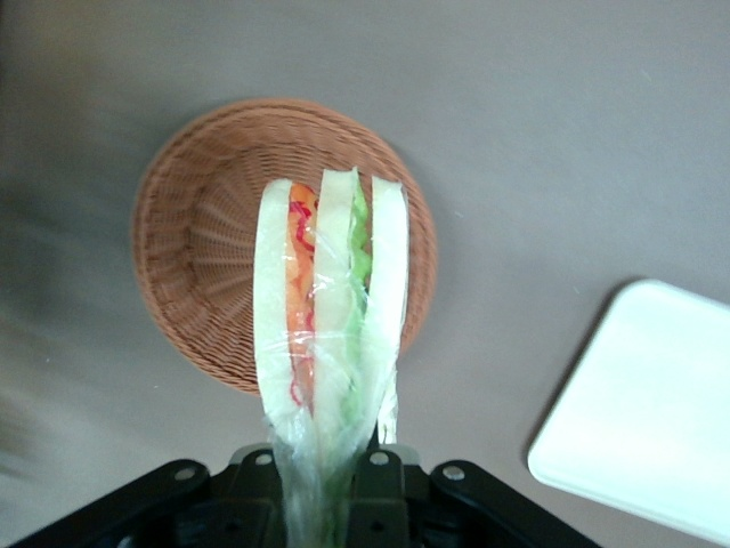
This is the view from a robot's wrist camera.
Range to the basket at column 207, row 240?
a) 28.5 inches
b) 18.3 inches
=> b
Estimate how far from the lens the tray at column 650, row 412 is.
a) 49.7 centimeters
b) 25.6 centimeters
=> a
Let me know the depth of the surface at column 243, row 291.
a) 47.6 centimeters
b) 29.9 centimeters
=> a
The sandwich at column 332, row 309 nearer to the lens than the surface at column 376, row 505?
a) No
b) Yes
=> a
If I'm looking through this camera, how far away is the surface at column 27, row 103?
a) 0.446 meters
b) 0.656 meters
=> a
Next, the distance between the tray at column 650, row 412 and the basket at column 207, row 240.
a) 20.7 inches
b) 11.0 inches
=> a
